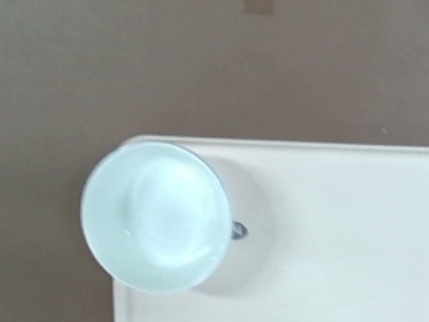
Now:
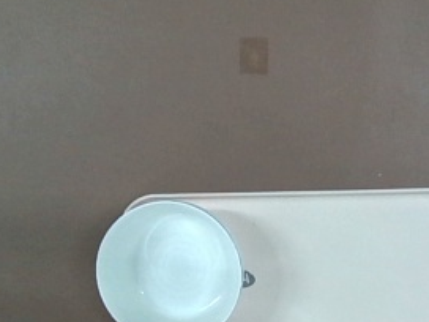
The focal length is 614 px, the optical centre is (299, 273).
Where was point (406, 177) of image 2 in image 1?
[411, 135]
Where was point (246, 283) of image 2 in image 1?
[238, 235]
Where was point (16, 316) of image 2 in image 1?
[3, 253]
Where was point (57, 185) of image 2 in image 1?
[49, 120]
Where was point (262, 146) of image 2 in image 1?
[263, 92]
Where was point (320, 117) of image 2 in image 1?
[326, 65]
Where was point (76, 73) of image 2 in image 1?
[73, 3]
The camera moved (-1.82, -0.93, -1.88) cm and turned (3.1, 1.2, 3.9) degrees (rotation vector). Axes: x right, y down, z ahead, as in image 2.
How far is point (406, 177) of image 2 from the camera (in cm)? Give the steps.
In image 1: (411, 135)
Lens distortion: small
Corrected for the turn = (411, 135) rotated by (-3.1, -1.2, -3.9) degrees = (388, 163)
Parallax in x = 388 − 406 = -18 px
Pixels from centre = 388 − 299 = 89 px
Depth = (focal length × move right − pixels from centre × move ahead) / parallax = (614 × (-1.82) − 89 × (-1.88)) / (-18) = (-1117.48 − (-167.32)) / (-18) = -950.16 / (-18) = 52.8 cm
